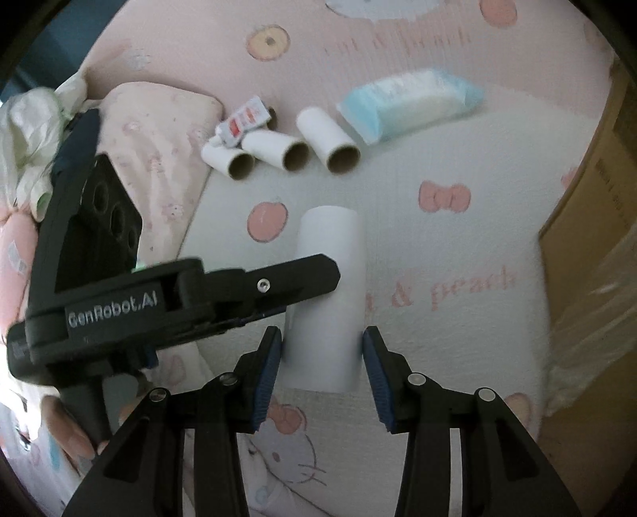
(1) What's the length of the vector from the blue wipes packet located at (410, 103) to the white printed blanket located at (458, 247)?
A: 6.7 inches
B: 2.7 inches
C: 4.3 inches
D: 1.7 inches
Solution: A: 6.7 inches
(2) which of the white printed blanket located at (458, 247) and the blue wipes packet located at (410, 103) does the camera see from farther away
A: the white printed blanket
B: the blue wipes packet
Solution: B: the blue wipes packet
(3) I need the actual distance from the surface at (417, 164) to the surface at (407, 334), not the on-screen one.
A: 2.7 inches
B: 4.3 inches
C: 6.7 inches
D: 1.7 inches
Solution: C: 6.7 inches
(4) Checking: how far is the surface at (407, 334) from my camera right now?
A: 7.0 inches
B: 12.6 inches
Solution: A: 7.0 inches
(5) Compare the depth of the surface at (202, 341) and the surface at (480, 393); which is closer to the camera?
A: the surface at (480, 393)
B: the surface at (202, 341)
Solution: A: the surface at (480, 393)
